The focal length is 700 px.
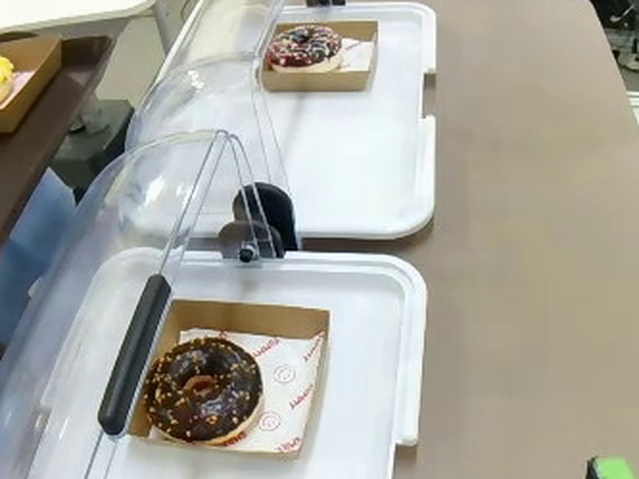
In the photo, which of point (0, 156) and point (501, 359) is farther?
point (501, 359)

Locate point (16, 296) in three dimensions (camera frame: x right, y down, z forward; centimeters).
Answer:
(-30.5, 5.3, 65.1)

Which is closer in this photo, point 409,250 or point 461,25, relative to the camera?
point 409,250

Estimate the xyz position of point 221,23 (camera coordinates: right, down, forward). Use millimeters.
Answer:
(-90, -199, 615)

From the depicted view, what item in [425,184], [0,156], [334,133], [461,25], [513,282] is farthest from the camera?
[461,25]

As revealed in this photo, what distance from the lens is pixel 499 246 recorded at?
0.632 m

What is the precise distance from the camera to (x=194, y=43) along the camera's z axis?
62.1cm

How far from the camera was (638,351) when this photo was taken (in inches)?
21.00

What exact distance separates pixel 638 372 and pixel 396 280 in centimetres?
21.9

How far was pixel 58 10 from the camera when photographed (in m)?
1.173

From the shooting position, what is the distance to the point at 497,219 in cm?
65.6

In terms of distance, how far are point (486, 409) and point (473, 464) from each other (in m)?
0.050

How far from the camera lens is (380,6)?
37.07 inches

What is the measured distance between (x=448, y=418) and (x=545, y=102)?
1.447 ft

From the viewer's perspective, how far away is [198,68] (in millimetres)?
557

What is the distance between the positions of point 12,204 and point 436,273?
0.365 meters

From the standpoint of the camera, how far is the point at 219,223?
609 millimetres

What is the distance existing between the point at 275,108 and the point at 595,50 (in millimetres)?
437

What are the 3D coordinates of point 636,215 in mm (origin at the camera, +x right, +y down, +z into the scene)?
(315, -27, 644)

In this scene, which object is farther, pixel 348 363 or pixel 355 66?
pixel 355 66

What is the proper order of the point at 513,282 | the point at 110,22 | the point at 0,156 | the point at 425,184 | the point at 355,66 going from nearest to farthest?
the point at 0,156, the point at 513,282, the point at 425,184, the point at 355,66, the point at 110,22

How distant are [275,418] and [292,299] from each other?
0.113m

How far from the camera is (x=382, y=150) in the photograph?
739 millimetres
